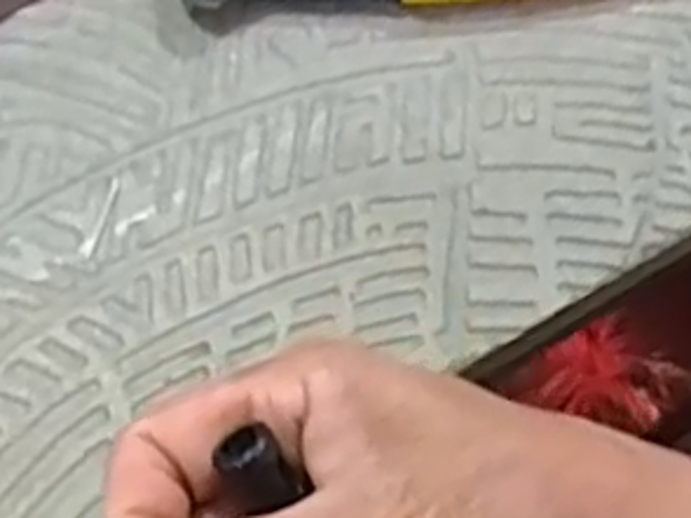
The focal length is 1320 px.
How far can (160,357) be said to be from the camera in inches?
13.00

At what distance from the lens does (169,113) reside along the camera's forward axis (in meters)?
0.360

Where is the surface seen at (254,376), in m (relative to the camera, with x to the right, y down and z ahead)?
(-0.018, 0.024, 0.271)

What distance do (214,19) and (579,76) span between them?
104 mm

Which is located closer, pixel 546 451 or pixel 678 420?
pixel 546 451

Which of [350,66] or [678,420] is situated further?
[678,420]

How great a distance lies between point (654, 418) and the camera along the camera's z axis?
3.342 feet

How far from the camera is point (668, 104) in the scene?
0.351 metres

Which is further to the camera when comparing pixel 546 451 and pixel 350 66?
pixel 350 66

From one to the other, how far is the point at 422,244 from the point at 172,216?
6.6 cm

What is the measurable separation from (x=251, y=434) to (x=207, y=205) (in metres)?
0.101

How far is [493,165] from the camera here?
0.346 meters

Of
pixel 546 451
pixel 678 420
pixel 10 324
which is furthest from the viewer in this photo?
pixel 678 420

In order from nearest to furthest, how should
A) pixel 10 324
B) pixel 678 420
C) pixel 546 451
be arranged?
pixel 546 451, pixel 10 324, pixel 678 420

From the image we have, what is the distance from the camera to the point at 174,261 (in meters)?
0.341

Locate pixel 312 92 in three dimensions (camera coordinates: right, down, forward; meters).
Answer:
(-0.009, -0.045, 0.359)

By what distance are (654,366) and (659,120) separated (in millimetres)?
721

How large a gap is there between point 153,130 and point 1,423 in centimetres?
8.7

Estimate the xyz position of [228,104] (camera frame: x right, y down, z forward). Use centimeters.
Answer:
(-3.2, -4.2, 36.0)

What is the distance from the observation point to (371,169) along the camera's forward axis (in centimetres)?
34.8

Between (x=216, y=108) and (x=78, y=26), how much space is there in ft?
0.165

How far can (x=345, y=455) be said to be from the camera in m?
0.263

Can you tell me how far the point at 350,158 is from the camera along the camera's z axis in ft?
1.149
